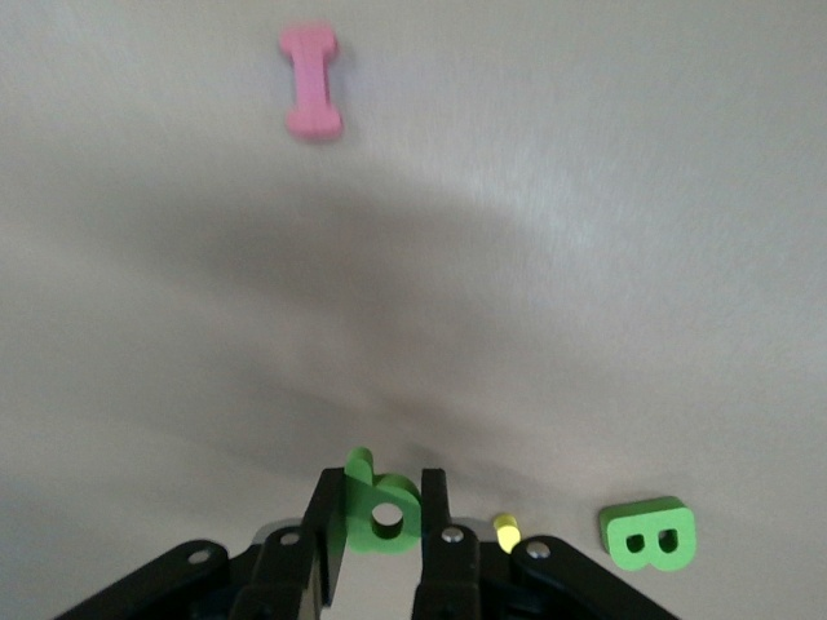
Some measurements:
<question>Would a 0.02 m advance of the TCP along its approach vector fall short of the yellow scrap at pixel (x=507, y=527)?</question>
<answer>yes</answer>
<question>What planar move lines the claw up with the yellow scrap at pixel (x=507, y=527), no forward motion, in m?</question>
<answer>right by 0.049 m and down by 0.036 m</answer>
